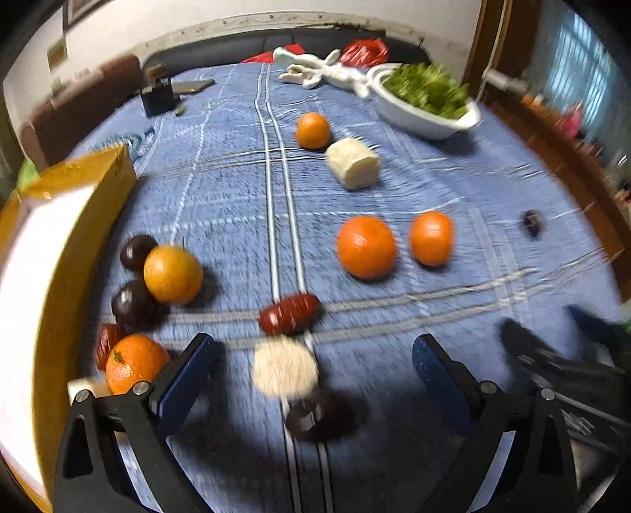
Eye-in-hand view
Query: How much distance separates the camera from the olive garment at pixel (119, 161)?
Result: This image doesn't seem to have an olive garment in it.
Query: Where in the image can you see a pale cut round?
Result: (285, 369)
Query: Say whether the surface at (177, 160) sits closer to the lens than the surface at (514, 331) does.
Result: no
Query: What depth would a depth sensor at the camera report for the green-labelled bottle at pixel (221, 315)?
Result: This image doesn't seem to have a green-labelled bottle in it.
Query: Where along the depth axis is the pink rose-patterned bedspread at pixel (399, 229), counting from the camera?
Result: I can't see the pink rose-patterned bedspread here.
Query: Along the viewing direction, how far away is the red date at pixel (290, 314)?
Result: 0.110 m
Query: Find a small orange. Give the pixel, then the depth in m.
Result: (134, 363), 0.077 m
